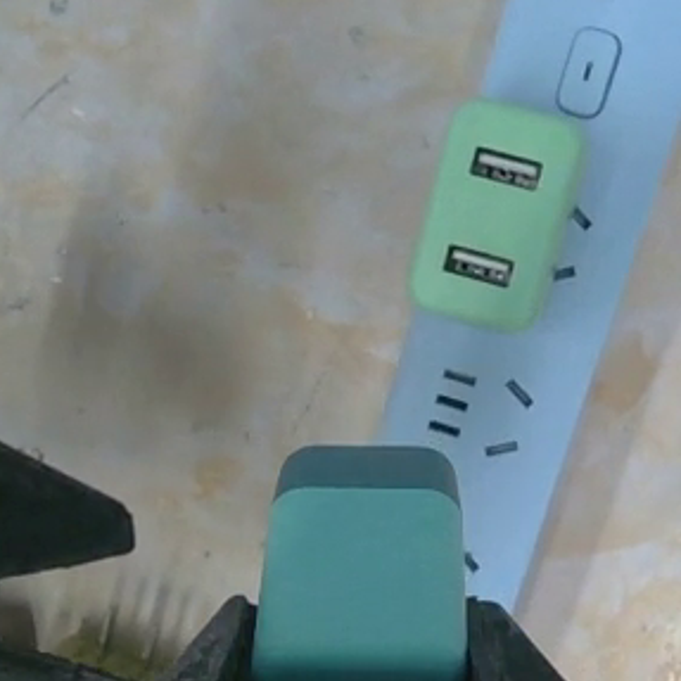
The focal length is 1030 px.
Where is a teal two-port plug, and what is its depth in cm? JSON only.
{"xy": [361, 563], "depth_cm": 12.8}
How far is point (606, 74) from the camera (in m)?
0.22
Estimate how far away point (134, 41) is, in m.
0.26
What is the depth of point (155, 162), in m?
0.27
